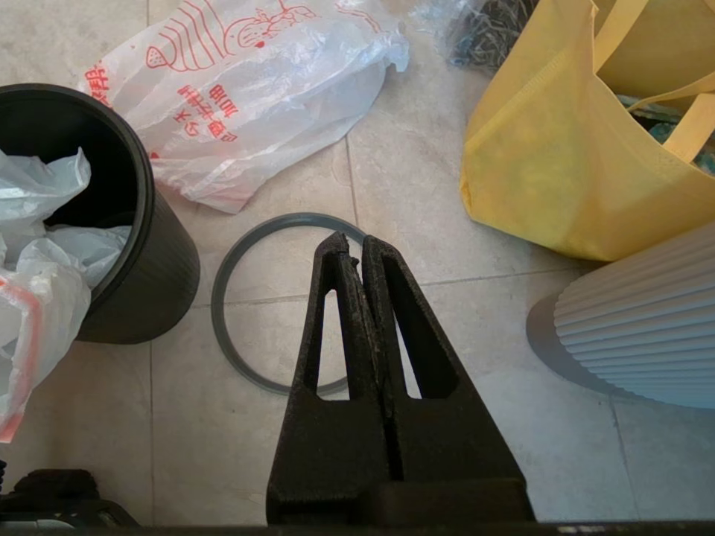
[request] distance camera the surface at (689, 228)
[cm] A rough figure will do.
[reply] It's roughly 45 cm from the lens.
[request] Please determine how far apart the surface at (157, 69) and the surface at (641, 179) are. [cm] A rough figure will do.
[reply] ~59 cm
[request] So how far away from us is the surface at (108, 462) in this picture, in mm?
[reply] It's roughly 600 mm from the lens.
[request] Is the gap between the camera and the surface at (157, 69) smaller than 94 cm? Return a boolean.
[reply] True
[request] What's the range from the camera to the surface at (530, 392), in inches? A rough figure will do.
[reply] About 26 in from the camera.
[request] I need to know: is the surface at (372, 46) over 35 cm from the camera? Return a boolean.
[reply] True
